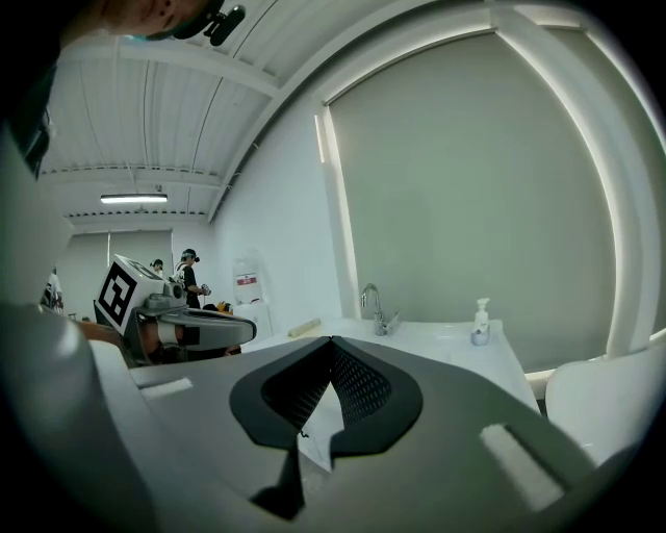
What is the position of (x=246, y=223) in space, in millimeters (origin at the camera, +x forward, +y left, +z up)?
(1801, 1114, 486)

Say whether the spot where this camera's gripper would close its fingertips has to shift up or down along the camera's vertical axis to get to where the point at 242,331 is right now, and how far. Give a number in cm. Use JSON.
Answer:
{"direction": "down", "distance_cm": 2.3}

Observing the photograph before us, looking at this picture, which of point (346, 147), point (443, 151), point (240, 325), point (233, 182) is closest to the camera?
point (240, 325)

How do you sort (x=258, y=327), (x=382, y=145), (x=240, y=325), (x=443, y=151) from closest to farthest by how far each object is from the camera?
(x=240, y=325) < (x=443, y=151) < (x=382, y=145) < (x=258, y=327)

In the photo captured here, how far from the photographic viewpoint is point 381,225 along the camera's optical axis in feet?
2.920

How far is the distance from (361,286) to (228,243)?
2.488 meters

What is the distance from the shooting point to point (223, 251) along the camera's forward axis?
2713 mm

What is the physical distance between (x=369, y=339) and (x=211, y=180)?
10.374ft

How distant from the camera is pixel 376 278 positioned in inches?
36.74

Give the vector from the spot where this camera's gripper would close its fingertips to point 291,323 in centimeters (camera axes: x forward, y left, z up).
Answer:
(113.7, 35.1, -46.0)

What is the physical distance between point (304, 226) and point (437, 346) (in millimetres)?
1008

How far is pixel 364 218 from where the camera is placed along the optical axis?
95.7 centimetres

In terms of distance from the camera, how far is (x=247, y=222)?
177.6 centimetres

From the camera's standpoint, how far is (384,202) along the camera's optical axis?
0.866 metres

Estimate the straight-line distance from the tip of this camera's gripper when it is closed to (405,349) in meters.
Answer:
0.616

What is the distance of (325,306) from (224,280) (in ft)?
9.295

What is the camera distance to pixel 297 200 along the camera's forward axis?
1107 mm

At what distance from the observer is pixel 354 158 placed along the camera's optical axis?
3.173 ft

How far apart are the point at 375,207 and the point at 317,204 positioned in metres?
0.359

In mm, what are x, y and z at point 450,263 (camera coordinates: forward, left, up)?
(670, -563, -10)

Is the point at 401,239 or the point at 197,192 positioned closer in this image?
the point at 401,239

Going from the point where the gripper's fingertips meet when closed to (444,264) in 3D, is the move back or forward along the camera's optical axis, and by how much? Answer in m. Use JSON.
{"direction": "forward", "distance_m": 0.579}

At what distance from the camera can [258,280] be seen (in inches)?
60.91

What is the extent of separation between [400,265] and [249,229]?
1.698m

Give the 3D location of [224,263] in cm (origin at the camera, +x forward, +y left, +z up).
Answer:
(268.7, 213.7, -3.9)

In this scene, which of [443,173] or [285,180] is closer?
[443,173]

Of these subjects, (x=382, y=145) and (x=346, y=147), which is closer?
(x=382, y=145)
